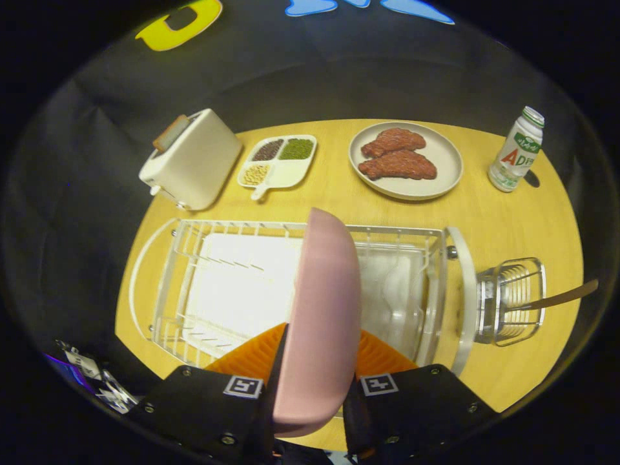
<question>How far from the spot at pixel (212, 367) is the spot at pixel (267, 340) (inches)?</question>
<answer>1.6</answer>
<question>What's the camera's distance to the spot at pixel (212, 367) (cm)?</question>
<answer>7.2</answer>
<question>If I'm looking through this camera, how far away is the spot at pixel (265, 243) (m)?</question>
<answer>0.325</answer>
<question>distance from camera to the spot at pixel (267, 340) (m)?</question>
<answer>0.107</answer>
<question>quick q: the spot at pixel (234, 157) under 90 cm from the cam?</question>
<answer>yes</answer>
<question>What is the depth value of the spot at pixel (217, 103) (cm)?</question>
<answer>44.0</answer>
